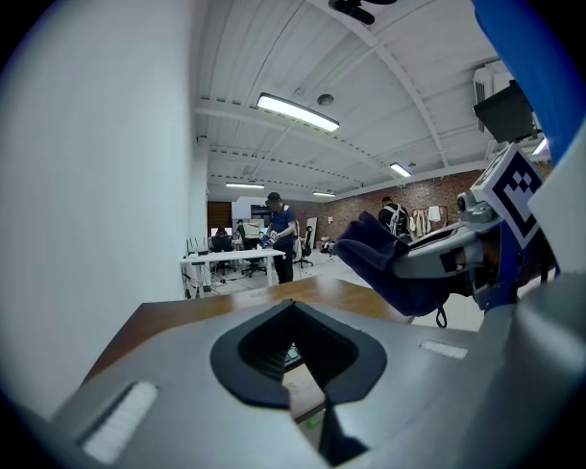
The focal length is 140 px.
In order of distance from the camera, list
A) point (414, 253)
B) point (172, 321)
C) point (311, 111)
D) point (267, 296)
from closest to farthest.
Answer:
1. point (414, 253)
2. point (172, 321)
3. point (267, 296)
4. point (311, 111)

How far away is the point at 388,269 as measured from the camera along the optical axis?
141 millimetres

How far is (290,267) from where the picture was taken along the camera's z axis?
220.9 centimetres

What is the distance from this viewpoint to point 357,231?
0.175m

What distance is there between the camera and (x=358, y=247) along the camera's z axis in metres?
0.159

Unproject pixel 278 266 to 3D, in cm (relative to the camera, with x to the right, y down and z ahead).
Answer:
(-22.9, 49.8, 220.0)

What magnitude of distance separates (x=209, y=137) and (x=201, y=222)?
1.665 metres

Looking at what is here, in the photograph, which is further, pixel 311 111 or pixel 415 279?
pixel 311 111

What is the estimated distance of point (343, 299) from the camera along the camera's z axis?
0.616m

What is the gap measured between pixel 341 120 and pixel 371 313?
2.741 metres

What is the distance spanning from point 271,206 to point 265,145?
1.678 m

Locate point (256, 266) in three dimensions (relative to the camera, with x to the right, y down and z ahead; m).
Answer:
(-0.909, 0.818, 3.561)

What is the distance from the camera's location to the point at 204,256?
1629mm

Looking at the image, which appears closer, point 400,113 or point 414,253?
point 414,253

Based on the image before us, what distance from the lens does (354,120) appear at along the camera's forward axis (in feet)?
6.463

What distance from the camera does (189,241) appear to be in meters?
1.735

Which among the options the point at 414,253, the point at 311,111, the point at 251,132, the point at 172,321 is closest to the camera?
the point at 414,253

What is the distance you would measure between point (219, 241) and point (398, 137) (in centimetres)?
448.7

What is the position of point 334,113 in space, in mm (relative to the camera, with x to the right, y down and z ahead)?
(668, -1910, 1850)

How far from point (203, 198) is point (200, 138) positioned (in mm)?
1166

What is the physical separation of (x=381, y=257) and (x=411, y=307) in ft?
0.210

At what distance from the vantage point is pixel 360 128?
7.043 feet
